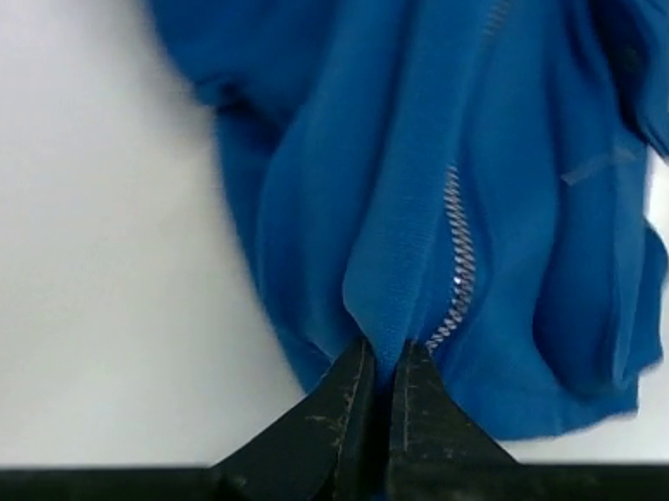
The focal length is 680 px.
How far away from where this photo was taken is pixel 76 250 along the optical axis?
16.12 inches

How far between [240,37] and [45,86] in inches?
5.31

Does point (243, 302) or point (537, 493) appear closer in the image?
point (537, 493)

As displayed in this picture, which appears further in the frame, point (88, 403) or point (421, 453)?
point (88, 403)

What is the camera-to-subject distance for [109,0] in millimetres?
432

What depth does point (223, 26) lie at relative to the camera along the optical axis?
0.370 metres

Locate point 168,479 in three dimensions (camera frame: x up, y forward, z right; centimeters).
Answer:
(-1.2, 3.6, -0.8)

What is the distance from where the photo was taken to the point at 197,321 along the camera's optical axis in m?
0.397

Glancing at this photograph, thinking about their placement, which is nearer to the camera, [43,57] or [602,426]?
[602,426]

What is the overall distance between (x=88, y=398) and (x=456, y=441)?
349 mm

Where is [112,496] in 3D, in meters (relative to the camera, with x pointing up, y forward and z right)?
(-0.012, 0.034, -0.011)

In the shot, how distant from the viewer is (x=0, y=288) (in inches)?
16.14

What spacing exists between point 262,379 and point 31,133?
0.654 feet

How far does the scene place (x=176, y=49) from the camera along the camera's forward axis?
37.7cm

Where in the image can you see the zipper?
(459, 245)

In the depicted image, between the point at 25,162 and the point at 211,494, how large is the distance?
42.1cm

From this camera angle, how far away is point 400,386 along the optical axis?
11.3 centimetres

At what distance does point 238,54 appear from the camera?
0.368m
